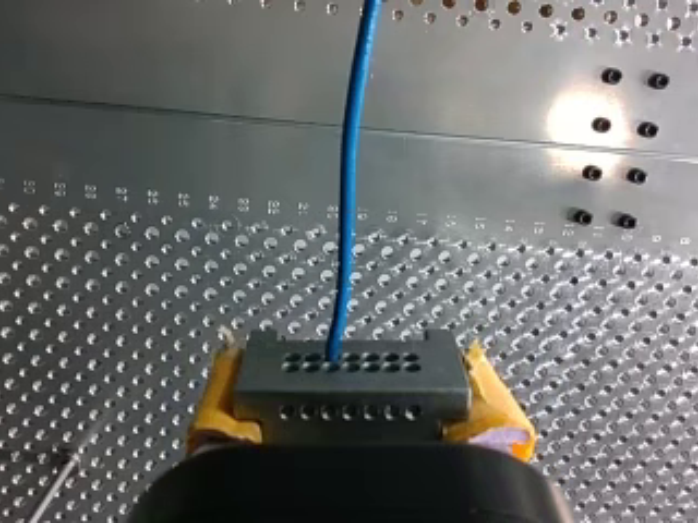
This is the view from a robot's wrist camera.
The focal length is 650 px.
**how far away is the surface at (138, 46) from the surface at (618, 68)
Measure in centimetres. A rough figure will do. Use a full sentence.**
From the surface at (618, 68) to the surface at (138, 46) it is 30 centimetres.

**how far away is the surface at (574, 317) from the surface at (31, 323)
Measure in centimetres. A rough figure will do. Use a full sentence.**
From the surface at (31, 323) to the surface at (574, 317) it is 38 centimetres.

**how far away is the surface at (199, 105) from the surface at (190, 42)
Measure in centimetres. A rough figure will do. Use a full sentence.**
From the surface at (190, 42) to the surface at (199, 105) it is 4 centimetres.

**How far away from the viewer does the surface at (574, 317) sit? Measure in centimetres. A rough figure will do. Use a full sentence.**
The distance from the camera to the surface at (574, 317) is 46 centimetres.

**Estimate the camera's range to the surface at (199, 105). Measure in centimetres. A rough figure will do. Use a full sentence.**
The distance from the camera to the surface at (199, 105) is 42 centimetres.

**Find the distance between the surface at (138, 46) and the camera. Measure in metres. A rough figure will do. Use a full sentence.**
In this image, the depth of the surface at (138, 46) is roughly 0.41 metres.

